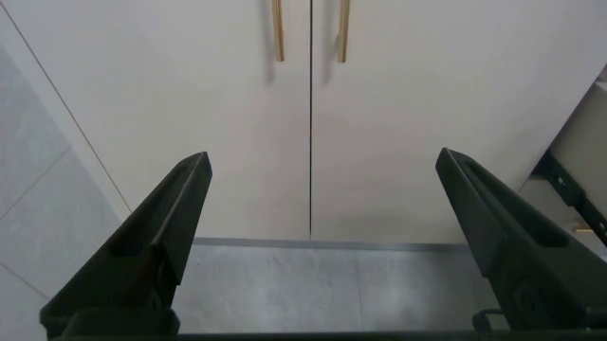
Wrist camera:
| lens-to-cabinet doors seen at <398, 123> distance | 43 cm. |
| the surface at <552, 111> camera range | 42 cm. |
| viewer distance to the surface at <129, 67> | 42 cm. |
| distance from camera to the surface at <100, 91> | 45 cm. |
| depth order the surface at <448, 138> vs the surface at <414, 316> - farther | The surface at <414, 316>. |
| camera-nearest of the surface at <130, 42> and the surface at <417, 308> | The surface at <130, 42>. |
